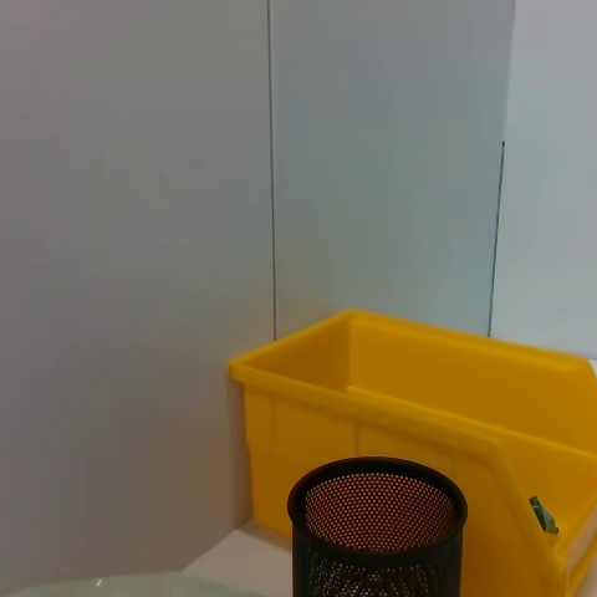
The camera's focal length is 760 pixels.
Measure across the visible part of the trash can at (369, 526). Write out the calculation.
True size ≈ 7.3 cm
Endpoints: (292, 526), (463, 526)
Size in pixels = 463 − 292 = 171 px
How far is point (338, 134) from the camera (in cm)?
52.9
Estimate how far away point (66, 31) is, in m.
0.33
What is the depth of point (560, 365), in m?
0.48
